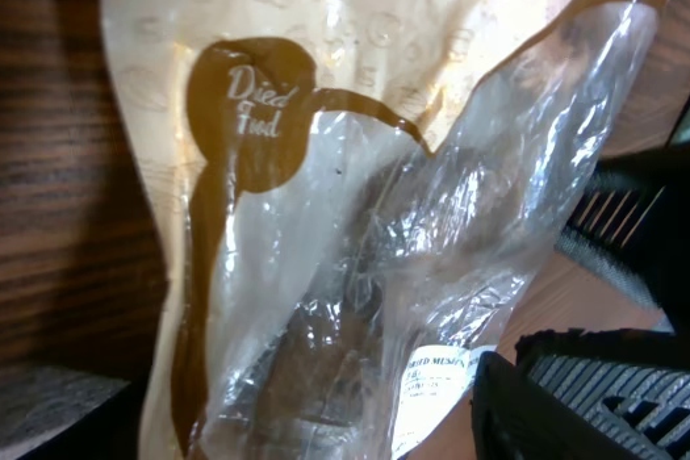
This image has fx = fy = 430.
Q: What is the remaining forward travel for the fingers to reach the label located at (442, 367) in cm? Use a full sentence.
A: The fingertips would draw level with the label located at (442, 367) after a forward move of 1.4 centimeters.
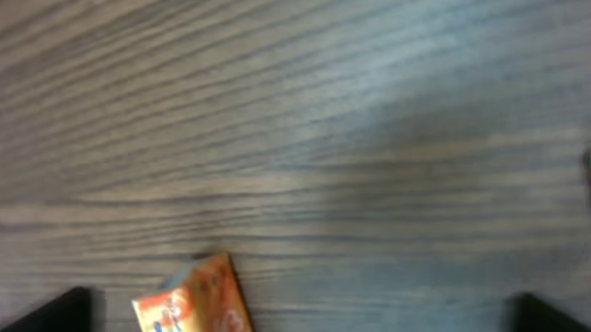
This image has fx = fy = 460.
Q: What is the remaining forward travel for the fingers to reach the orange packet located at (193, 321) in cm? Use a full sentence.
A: The fingertips would draw level with the orange packet located at (193, 321) after a forward move of 7.1 centimeters.
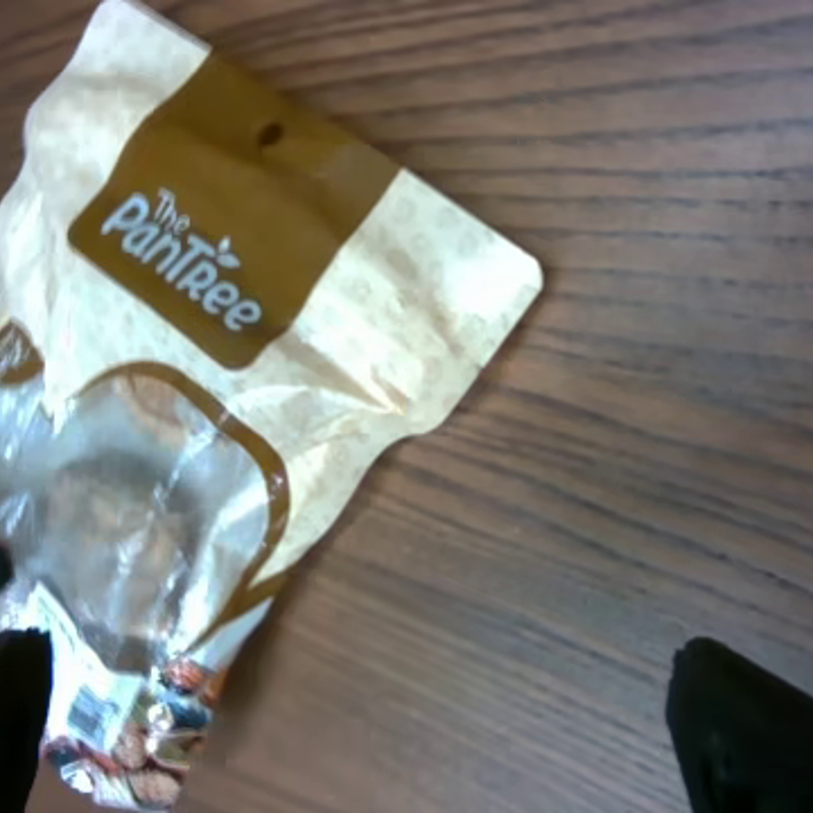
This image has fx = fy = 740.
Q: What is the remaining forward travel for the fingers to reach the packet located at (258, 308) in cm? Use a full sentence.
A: The fingertips would draw level with the packet located at (258, 308) after a forward move of 12.0 centimeters.
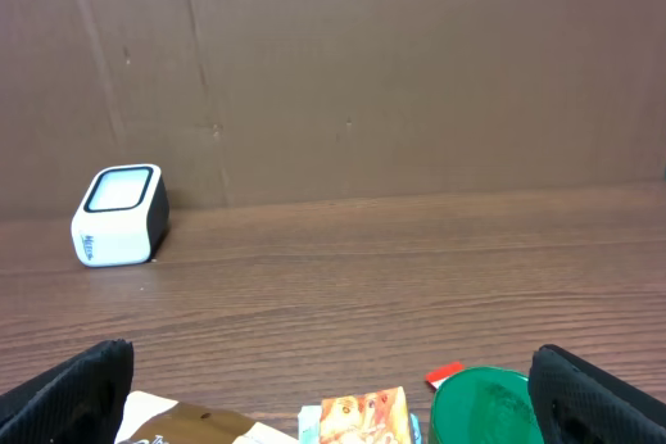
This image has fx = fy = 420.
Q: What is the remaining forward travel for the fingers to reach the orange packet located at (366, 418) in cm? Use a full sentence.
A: The fingertips would draw level with the orange packet located at (366, 418) after a forward move of 9.0 centimeters.
